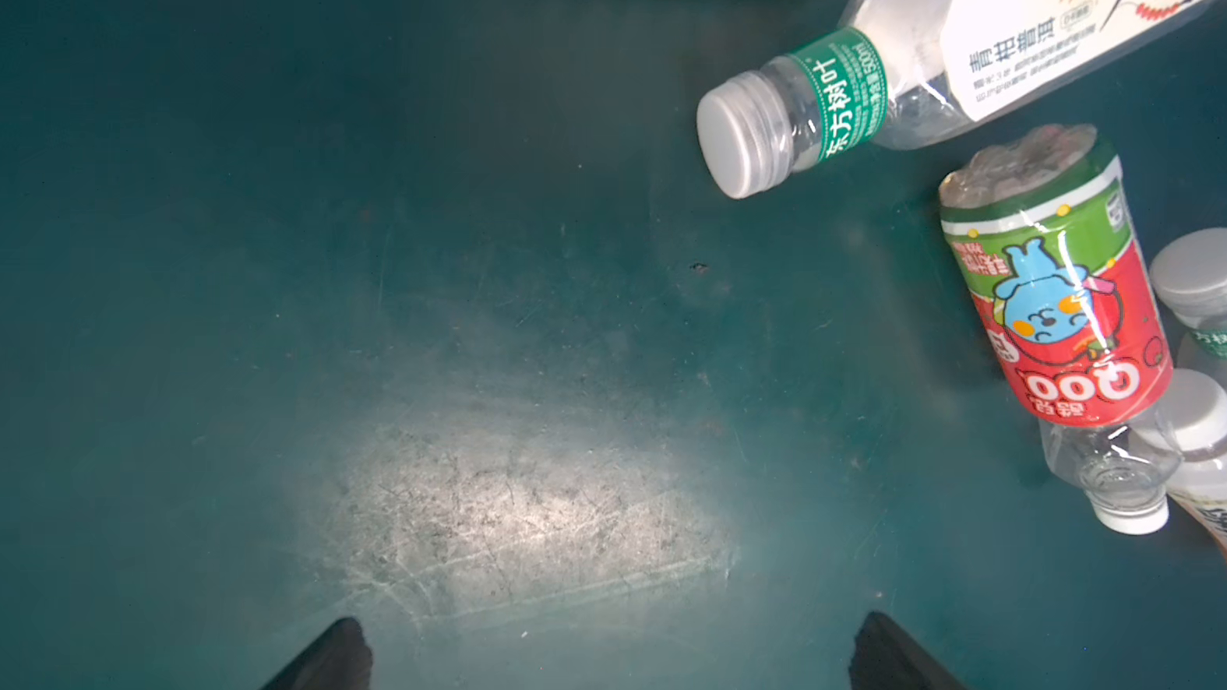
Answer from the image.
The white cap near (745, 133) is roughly 0.03 metres across.
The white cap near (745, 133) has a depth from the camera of 0.18 metres.
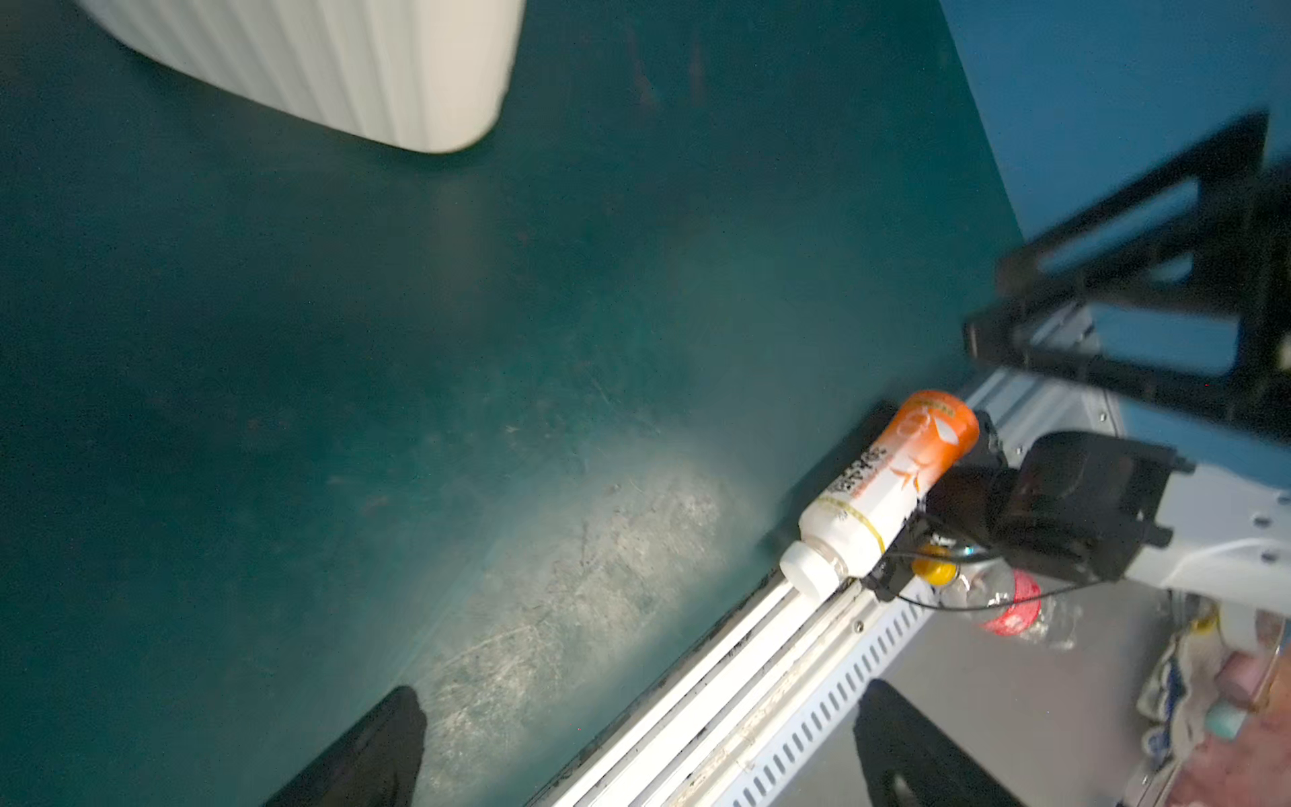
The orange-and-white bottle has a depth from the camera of 0.33 metres.
